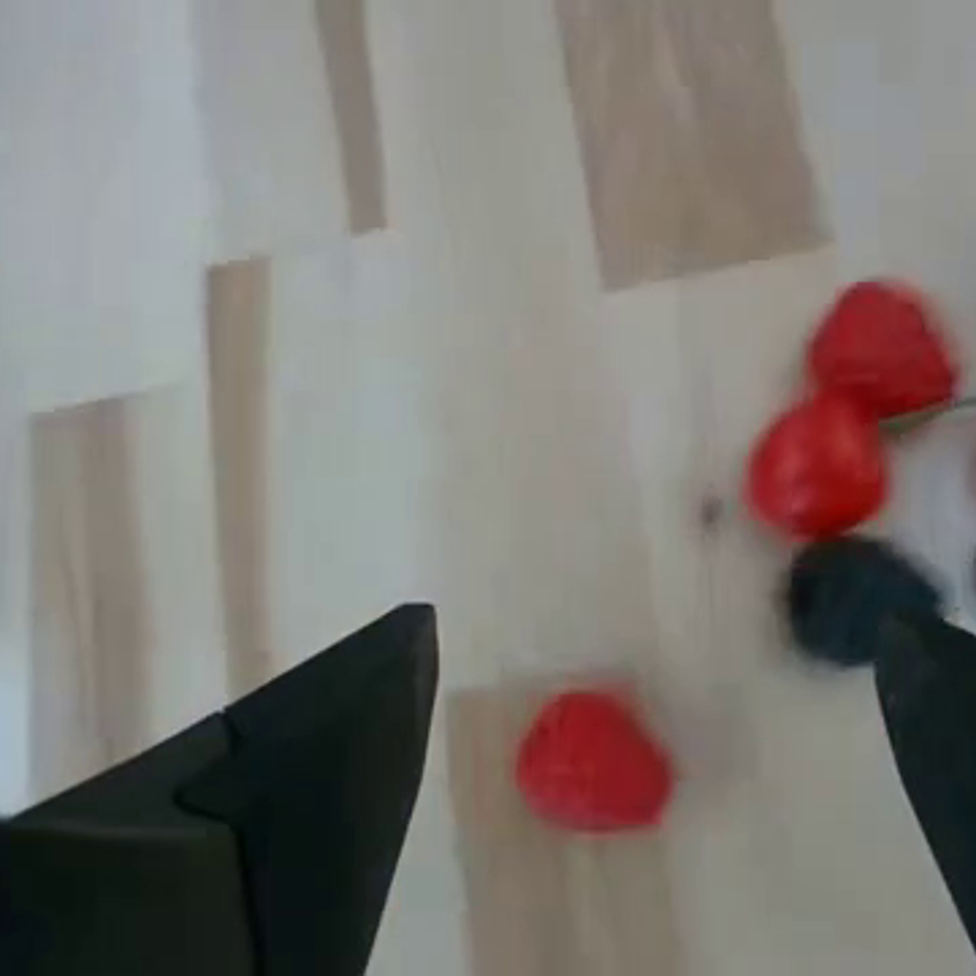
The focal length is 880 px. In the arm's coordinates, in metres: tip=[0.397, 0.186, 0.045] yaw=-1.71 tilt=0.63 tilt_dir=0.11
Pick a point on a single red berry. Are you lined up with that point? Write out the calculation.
Single red berry: at (586, 755)
Where the gripper would land, going straight down: (687, 662)
Gap right in the picture ≈ -0.016 m
Gap up in the picture ≈ -0.015 m
Picture right, in the arm's axes = (cos(yaw), sin(yaw)) = (cos(-1.71), sin(-1.71)) = (-0.139, -0.990)
Picture up, in the arm's axes = (-sin(yaw), cos(yaw)) = (0.990, -0.139)
Move = gap right * picture right + gap up * picture up = -0.016 * (-0.139, -0.990) + (-0.015) * (0.990, -0.139) = (-0.013, 0.018) m
New position = tip + move = (0.397, 0.186) + (-0.013, 0.018) = (0.384, 0.204) m
Length of the move = sqrt((-0.013)^2 + 0.018^2) = 0.022 m
Lined up (within 0.02 m)? 0.022 >= 0.02, so no
